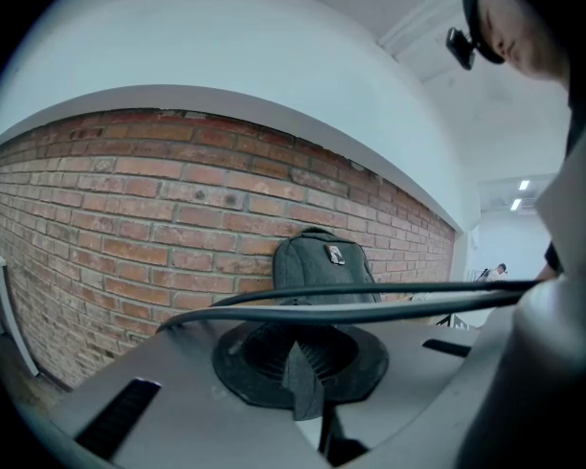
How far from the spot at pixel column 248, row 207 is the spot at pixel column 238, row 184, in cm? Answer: 7.1 cm or so.
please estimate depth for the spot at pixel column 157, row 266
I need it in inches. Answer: 11.7 in from the camera.
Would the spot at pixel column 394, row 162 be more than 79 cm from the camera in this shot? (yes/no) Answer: no
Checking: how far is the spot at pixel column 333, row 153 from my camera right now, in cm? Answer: That's 49.4 cm.
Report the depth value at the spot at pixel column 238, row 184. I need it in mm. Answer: Estimated at 377 mm.
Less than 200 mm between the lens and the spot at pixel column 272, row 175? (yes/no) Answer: no
